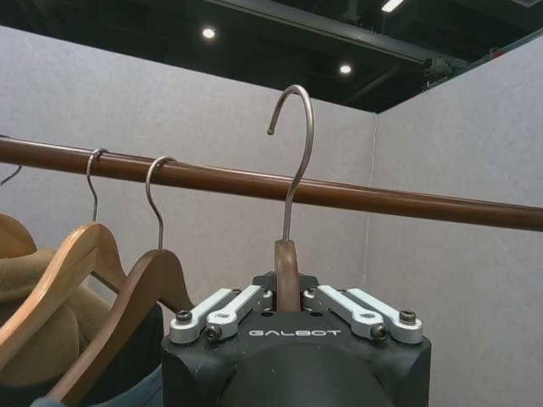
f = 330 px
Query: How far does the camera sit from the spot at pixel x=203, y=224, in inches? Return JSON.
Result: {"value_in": 34.9}
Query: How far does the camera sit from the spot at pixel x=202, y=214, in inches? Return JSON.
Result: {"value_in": 34.9}
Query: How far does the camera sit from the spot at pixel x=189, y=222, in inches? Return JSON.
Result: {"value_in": 34.6}
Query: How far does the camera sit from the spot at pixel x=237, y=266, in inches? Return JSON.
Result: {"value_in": 35.6}
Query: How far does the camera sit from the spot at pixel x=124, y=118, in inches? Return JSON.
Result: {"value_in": 33.1}
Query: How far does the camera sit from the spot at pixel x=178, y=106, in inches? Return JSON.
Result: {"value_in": 34.5}
